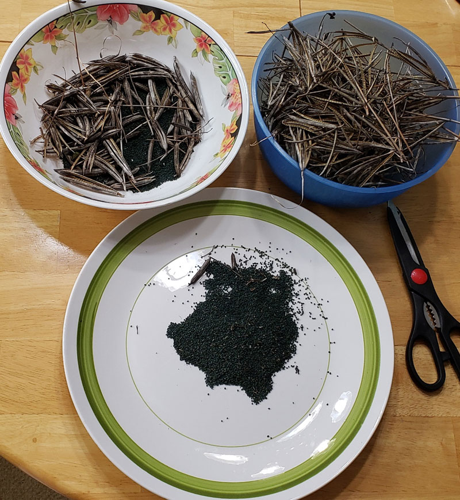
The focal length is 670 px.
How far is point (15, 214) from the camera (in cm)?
62.4
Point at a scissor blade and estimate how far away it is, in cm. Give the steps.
Pixel: (404, 233)
Edges: (389, 201), (419, 265)
Apparent size = √((419 − 389)² + (265 − 201)²) = 71 px
Physical size ≈ 6.7 cm
Depth = focal length × physical size / apparent size = 670 × 6.7 / 71 = 63.2 cm
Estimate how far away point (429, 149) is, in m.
0.611
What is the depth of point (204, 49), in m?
0.618
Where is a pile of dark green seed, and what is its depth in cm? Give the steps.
Pixel: (240, 328)
Edges: (213, 386), (265, 264)
Apparent size = √((265 − 213)² + (386 − 264)²) = 133 px
Physical size ≈ 12.0 cm
Depth = focal length × physical size / apparent size = 670 × 12.0 / 133 = 60.5 cm
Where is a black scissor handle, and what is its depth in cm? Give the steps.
Pixel: (430, 342)
Edges: (415, 294), (431, 390)
Apparent size = √((431 − 415)² + (390 − 294)²) = 97 px
Physical size ≈ 9.1 cm
Depth = focal length × physical size / apparent size = 670 × 9.1 / 97 = 62.9 cm
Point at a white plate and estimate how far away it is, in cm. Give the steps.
Pixel: (176, 393)
Edges: (65, 315), (387, 395)
Apparent size = √((387 − 65)² + (395 − 315)²) = 332 px
Physical size ≈ 29.6 cm
Depth = focal length × physical size / apparent size = 670 × 29.6 / 332 = 59.7 cm
